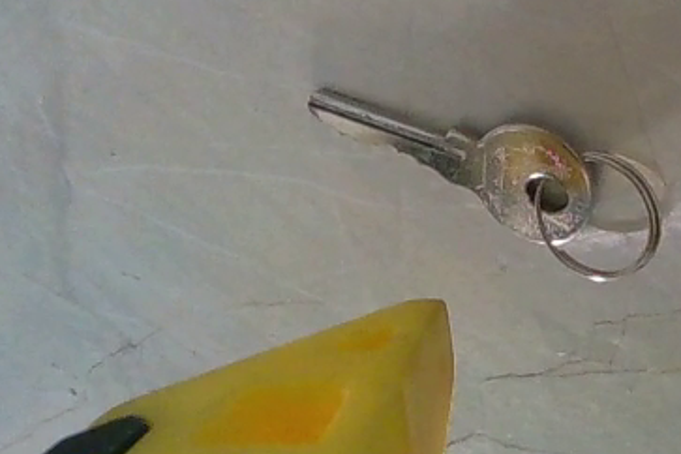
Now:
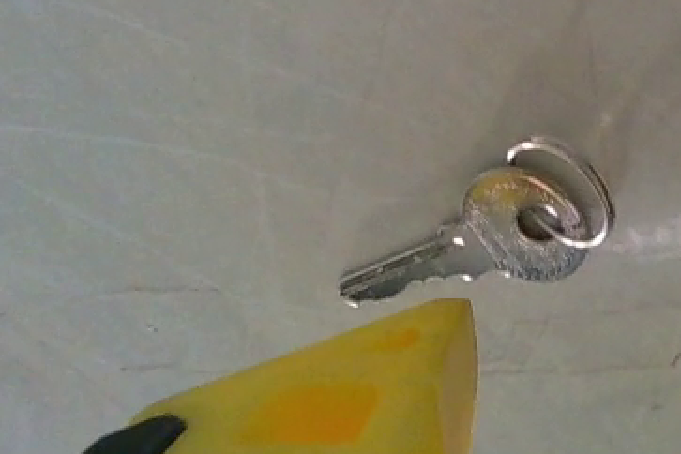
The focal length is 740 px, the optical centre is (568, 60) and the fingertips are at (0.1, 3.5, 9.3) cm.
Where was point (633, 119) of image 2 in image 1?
[671, 103]
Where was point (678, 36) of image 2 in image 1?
out of view
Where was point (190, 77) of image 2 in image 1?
[253, 107]
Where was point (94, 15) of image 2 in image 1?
[165, 60]
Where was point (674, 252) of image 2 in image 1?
out of view
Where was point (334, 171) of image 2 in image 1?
[393, 184]
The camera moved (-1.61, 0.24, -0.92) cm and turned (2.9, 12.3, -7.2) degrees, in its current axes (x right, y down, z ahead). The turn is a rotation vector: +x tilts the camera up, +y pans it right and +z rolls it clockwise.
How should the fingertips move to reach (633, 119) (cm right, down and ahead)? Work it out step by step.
Same point in image 1: (671, 103)
Lens distortion: small
Without the rotation = (671, 103) rotated by (-2.9, -12.3, 7.2) degrees = (503, 143)
Disparity in x = 503 - 633 = -130 px
Pixels from centre = 503 - 568 = -65 px
Depth = (focal length * move right - pixels from centre * move ahead) / disparity = (740 * (-1.61) - (-65) * (-0.92)) / (-130) = (-1191.4 - 59.8) / (-130) = -1251.2 / (-130) = 9.6 cm
Right of the camera = (x - centre x) * depth / focal length = (633 - 568) * 9.6 / 740 = 0.8 cm
Down from the camera = (y - centre y) * depth / focal length = (119 - 60) * 9.6 / 740 = 0.8 cm
Offset = (right, down, depth) - fingertips = (0.8, 0.8, 9.6) - (0.1, 3.5, 9.3) = (0.7, -2.7, 0.3) cm
Between the fingers? no
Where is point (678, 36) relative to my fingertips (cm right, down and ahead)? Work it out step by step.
Same point in image 1: out of view, so can't triangulate
Depth by eye: about 9.2 cm
Right of the camera = (x - centre x) * depth / focal length = (678 - 568) * 9.2 / 740 = 1.4 cm
Down from the camera = (y - centre y) * depth / focal length = (36 - 60) * 9.2 / 740 = -0.3 cm
Offset = (right, down, depth) - fingertips = (1.4, -0.3, 9.2) - (0.1, 3.5, 9.3) = (1.3, -3.8, -0.1) cm
Between the fingers? no
